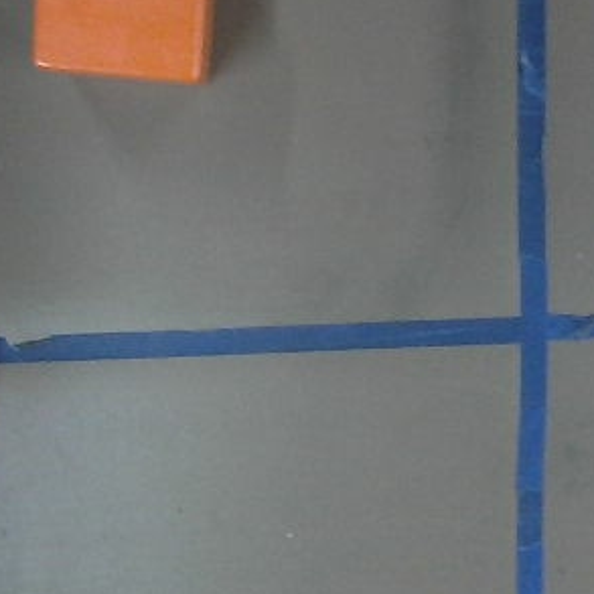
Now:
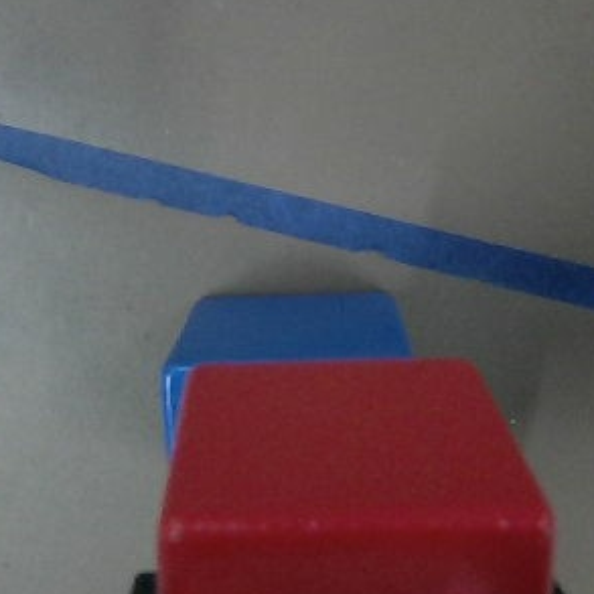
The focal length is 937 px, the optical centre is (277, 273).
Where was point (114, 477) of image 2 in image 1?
out of view
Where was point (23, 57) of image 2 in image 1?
out of view
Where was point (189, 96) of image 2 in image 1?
out of view
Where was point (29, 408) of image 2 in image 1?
out of view
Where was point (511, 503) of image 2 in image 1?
out of view
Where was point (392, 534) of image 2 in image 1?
out of view
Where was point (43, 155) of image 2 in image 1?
out of view
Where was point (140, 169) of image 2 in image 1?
out of view
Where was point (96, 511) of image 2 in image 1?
out of view
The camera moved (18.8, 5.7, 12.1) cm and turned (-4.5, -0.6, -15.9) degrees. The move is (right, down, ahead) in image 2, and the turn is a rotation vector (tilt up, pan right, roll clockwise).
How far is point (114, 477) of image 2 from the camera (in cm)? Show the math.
Match in image 1: out of view, so can't triangulate
Depth ≈ 24.2 cm
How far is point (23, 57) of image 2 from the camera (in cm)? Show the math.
Match in image 1: out of view, so can't triangulate
Depth ≈ 21.7 cm
